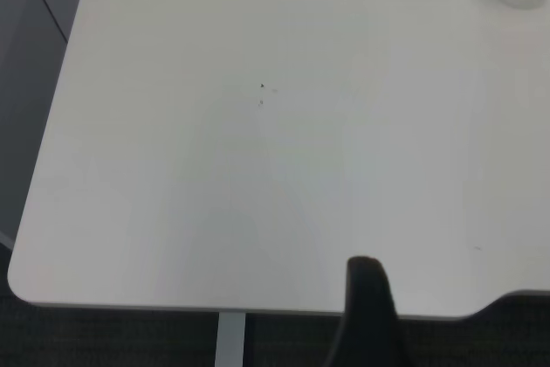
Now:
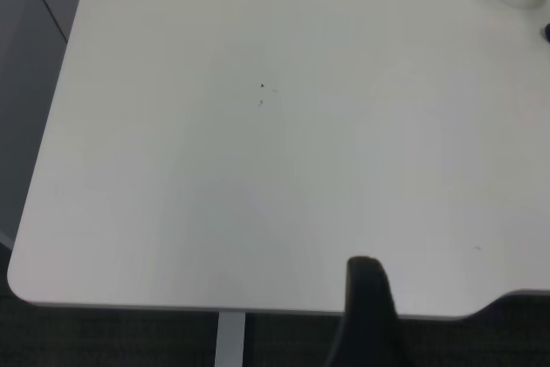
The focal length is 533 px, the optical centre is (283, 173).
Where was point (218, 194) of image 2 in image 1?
[218, 194]
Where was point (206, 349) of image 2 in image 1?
[206, 349]
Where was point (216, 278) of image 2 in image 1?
[216, 278]
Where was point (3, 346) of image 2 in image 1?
[3, 346]
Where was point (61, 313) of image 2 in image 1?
[61, 313]
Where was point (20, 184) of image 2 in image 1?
[20, 185]
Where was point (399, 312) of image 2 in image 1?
[399, 312]
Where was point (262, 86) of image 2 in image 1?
[262, 85]
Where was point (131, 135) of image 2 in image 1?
[131, 136]
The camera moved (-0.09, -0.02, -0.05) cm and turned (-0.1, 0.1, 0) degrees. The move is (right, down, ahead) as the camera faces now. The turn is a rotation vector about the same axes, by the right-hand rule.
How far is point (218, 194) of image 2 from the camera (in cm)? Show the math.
Same point in image 1: (218, 194)
Lens distortion: small
Without the rotation = (218, 194) rotated by (0.1, -0.1, 0) degrees = (217, 193)
Shift in x = 217 - 218 = -1 px, too small to triangulate
Depth by eye ≈ 51.2 cm
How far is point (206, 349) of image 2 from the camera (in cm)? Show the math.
Same point in image 1: (206, 349)
Lens distortion: small
Without the rotation = (206, 349) rotated by (0.1, -0.1, 0) degrees = (205, 348)
Shift in x = 205 - 206 = -1 px, too small to triangulate
Depth by eye ≈ 125.9 cm
